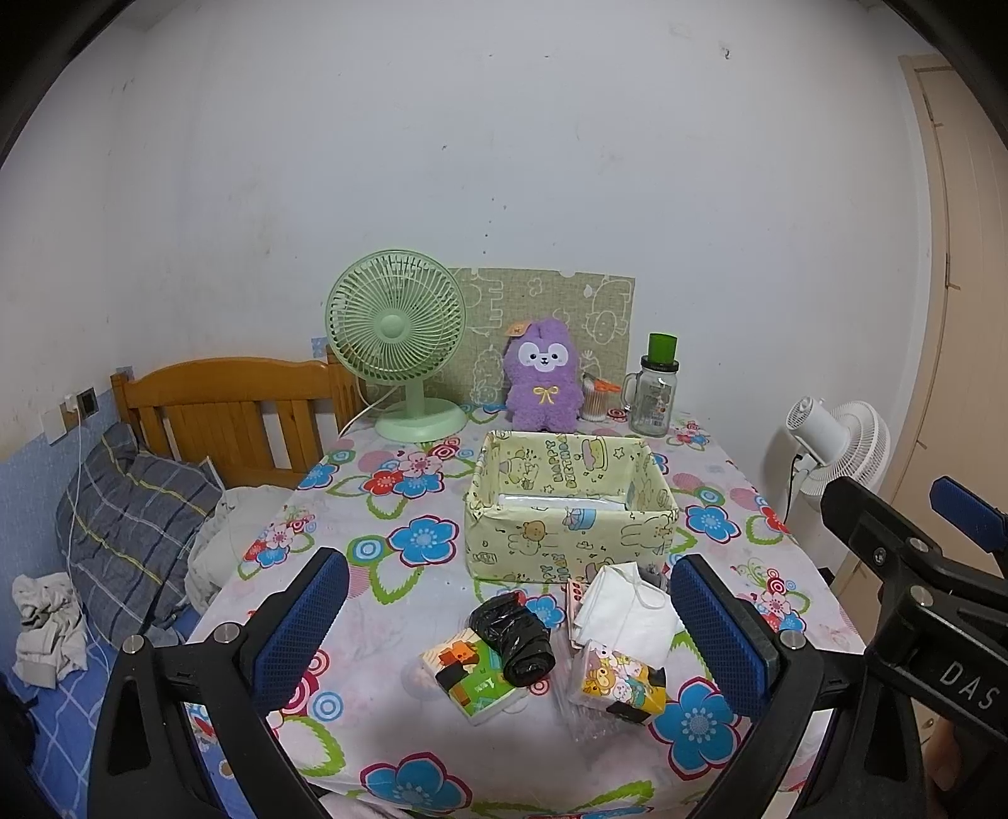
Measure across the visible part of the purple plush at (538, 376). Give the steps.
Physical span: about 12.4 cm
Edge pixels: (509, 379), (577, 374)
Apparent span = sqrt((577 - 509)^2 + (379 - 374)^2) = 68 px
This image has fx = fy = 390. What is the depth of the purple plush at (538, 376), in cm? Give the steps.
Depth = focal length * physical span / apparent span = 390 * 12.4 / 68 = 71.1 cm
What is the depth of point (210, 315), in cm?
71.2
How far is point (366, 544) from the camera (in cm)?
41.8
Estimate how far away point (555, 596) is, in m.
0.36
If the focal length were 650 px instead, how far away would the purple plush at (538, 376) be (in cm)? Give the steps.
Depth = focal length * physical span / apparent span = 650 * 12.4 / 68 = 118.5 cm
